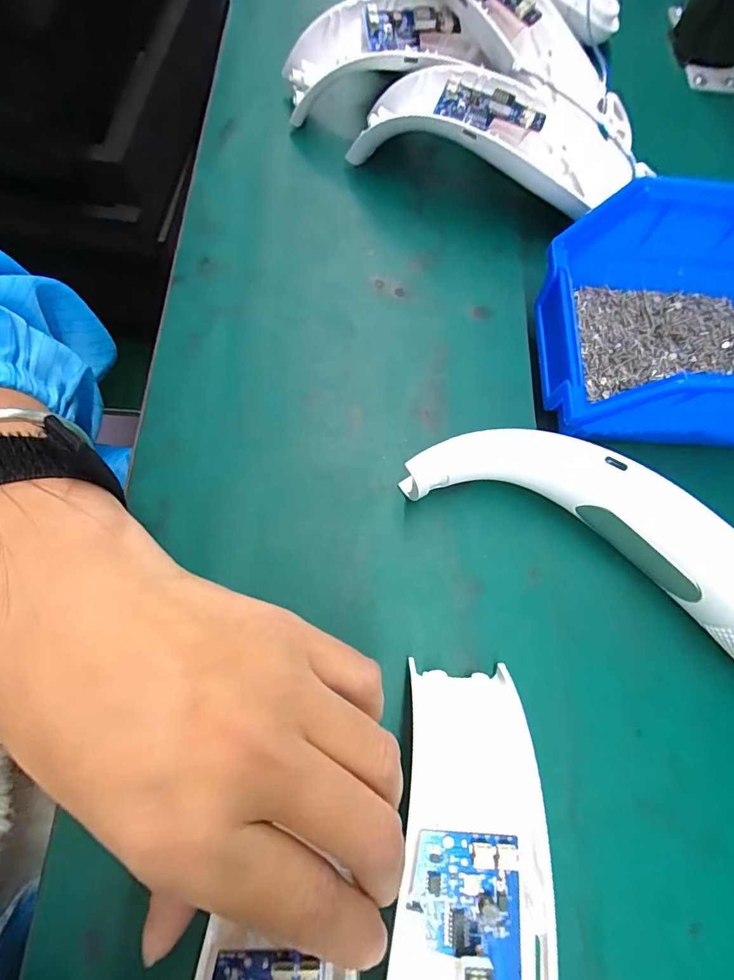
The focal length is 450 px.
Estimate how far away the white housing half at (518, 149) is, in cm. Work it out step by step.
Edge pixels: (371, 106), (652, 174)
True size: about 17.6 cm
Size in the image = sqrt((652 - 371)^2 + (174 - 106)^2) = 289 px
Distance = focal length * true size / size in the image = 450 * 17.6 / 289 = 27.4 cm
